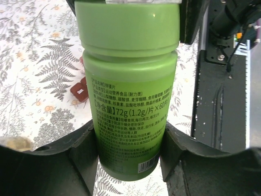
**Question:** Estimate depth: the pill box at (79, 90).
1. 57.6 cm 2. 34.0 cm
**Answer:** 2

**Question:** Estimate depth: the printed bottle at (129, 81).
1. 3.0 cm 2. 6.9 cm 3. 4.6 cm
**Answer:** 2

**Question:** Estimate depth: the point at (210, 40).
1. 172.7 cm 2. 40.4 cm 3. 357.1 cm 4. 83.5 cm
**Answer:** 2

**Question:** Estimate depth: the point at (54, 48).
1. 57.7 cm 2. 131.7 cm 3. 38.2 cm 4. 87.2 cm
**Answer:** 3

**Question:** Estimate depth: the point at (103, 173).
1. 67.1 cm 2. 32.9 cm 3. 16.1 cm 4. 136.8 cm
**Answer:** 2

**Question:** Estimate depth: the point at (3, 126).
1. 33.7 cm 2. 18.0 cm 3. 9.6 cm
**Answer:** 1

